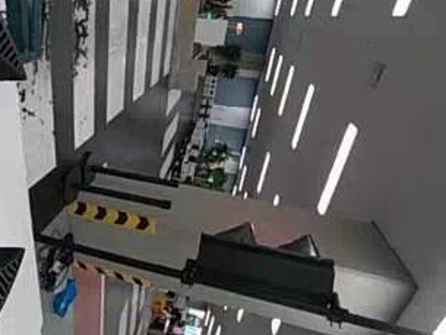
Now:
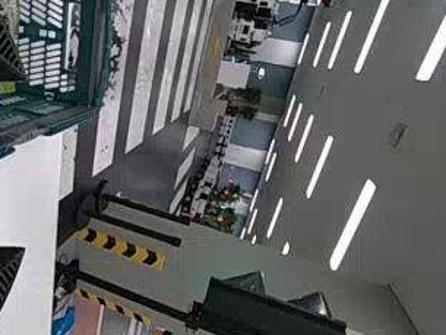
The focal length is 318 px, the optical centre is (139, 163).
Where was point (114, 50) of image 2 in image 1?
[81, 14]
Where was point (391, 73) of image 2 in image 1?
[367, 13]
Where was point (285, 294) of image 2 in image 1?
[275, 241]
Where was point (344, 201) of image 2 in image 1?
[328, 147]
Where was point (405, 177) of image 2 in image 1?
[385, 117]
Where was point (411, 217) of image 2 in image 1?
[392, 154]
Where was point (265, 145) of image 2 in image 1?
[249, 102]
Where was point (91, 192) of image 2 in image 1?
[76, 164]
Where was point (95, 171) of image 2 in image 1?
[77, 144]
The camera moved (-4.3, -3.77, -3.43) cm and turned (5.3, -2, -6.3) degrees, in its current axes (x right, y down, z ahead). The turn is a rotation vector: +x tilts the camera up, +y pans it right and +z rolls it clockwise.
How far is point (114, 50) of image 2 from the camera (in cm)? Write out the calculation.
Same point in image 1: (81, 14)
Lens distortion: small
With the camera's turn undone = (81, 14) rotated by (-5.3, 2, 6.3) degrees = (109, 44)
Shift in y = 44 − 50 = -6 px, too small to triangulate
Depth by eye ≈ 252.6 cm
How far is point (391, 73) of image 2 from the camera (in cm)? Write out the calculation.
Same point in image 1: (367, 13)
Lens distortion: small
With the camera's turn undone = (367, 13) rotated by (-5.3, 2, 6.3) degrees = (389, 70)
Shift in y = 70 − 73 = -3 px, too small to triangulate
Depth by eye ≈ 402.3 cm
